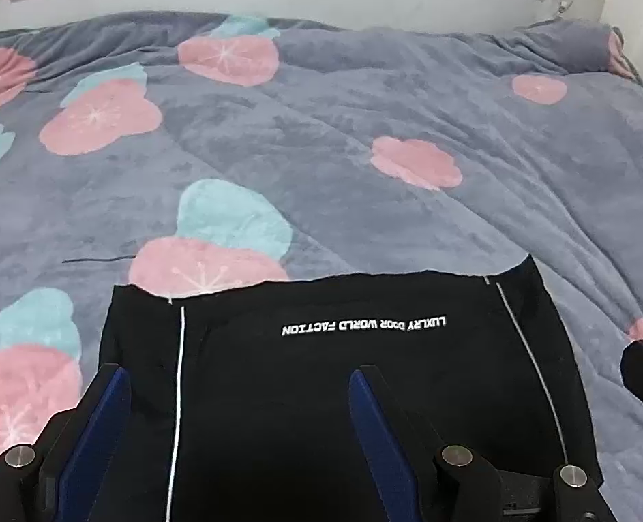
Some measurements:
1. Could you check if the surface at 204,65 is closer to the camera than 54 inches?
Yes.
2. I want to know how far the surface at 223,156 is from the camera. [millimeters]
Around 650 millimeters.
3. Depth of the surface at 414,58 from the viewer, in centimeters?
Around 86.3 centimeters.
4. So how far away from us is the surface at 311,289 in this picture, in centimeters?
Around 44.2 centimeters.
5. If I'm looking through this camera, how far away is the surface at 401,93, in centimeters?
Around 80.2 centimeters.
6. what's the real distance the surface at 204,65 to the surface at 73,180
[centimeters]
Around 38.3 centimeters.
